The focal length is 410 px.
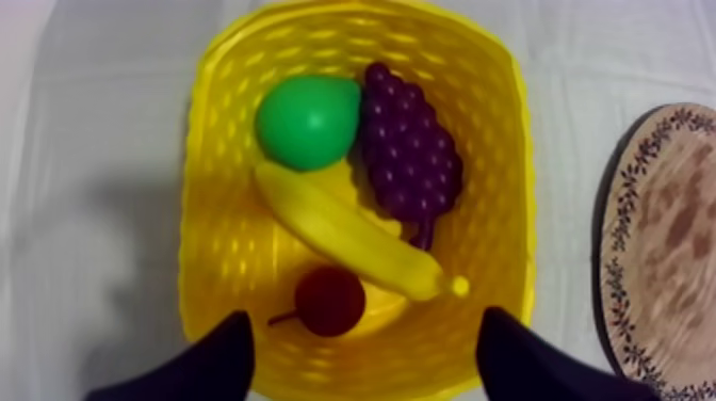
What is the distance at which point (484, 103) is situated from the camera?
0.244 meters

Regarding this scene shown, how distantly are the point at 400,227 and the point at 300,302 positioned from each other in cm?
9.1

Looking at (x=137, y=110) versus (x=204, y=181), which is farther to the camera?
(x=137, y=110)

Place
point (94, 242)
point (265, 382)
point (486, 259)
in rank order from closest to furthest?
point (265, 382) → point (486, 259) → point (94, 242)

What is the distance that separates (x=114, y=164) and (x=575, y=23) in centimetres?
45.4

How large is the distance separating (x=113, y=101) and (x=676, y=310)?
57.1cm

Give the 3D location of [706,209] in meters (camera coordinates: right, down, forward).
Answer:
(0.362, 0.006, 0.313)

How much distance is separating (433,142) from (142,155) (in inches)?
9.58

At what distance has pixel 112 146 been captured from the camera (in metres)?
0.323

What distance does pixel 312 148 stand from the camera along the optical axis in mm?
269

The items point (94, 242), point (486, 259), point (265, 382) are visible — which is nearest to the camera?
point (265, 382)

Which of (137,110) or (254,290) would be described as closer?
(254,290)

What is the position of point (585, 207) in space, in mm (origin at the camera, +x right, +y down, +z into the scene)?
(198, 3, 319)

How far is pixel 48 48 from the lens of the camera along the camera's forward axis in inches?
13.04

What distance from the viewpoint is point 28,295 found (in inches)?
12.11

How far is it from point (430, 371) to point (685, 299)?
0.292 meters

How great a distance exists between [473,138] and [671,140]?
0.244 meters

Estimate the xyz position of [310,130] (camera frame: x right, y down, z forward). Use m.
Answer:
(-0.031, -0.048, 0.264)

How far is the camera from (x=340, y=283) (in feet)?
0.885

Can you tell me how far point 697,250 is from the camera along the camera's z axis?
30.8 cm

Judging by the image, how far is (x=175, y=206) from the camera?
31.8 centimetres

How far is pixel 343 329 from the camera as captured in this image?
0.865 ft

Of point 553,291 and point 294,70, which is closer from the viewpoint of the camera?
point 294,70
